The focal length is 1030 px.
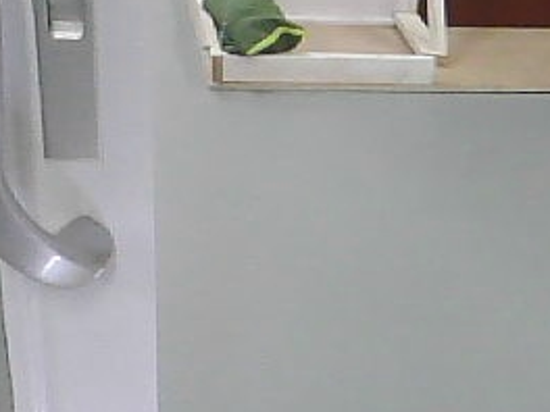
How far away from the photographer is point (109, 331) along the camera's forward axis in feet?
1.854

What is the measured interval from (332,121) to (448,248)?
2.203 ft

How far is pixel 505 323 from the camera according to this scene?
72.90 inches

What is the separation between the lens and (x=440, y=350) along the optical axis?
1.771 metres

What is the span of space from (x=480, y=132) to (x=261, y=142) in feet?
1.870

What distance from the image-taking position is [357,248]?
2082 mm

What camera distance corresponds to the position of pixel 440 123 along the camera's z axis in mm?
2677

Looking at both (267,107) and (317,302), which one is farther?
(267,107)

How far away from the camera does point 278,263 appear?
2020 mm

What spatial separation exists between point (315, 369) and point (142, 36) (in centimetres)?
126.2

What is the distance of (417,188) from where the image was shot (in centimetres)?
234.0

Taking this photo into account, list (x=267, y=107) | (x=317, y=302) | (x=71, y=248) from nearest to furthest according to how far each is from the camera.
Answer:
1. (x=71, y=248)
2. (x=317, y=302)
3. (x=267, y=107)

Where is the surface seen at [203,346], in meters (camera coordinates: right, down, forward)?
(-0.120, 0.238, 1.767)

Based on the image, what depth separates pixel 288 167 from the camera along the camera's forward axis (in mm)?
2404

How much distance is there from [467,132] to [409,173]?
31.5 cm

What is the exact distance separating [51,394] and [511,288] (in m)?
1.505

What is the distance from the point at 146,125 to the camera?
529 mm

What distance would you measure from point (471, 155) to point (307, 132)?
16.19 inches

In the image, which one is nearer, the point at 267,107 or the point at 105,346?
the point at 105,346

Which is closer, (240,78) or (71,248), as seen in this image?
(71,248)

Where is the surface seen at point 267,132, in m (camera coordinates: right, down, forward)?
(-0.014, -0.182, 2.570)

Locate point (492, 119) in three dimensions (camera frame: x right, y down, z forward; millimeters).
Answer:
(580, -233, 2720)

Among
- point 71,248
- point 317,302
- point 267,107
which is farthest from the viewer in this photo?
point 267,107
